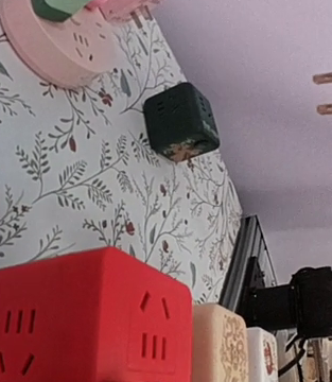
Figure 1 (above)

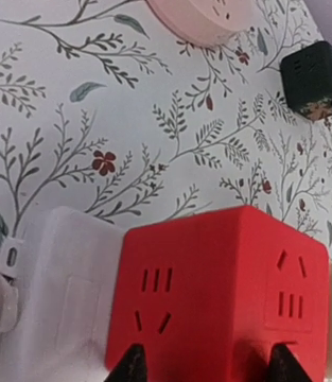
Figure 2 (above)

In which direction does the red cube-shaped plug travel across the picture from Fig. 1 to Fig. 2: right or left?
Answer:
right
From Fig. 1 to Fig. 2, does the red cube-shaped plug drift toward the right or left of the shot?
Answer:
right
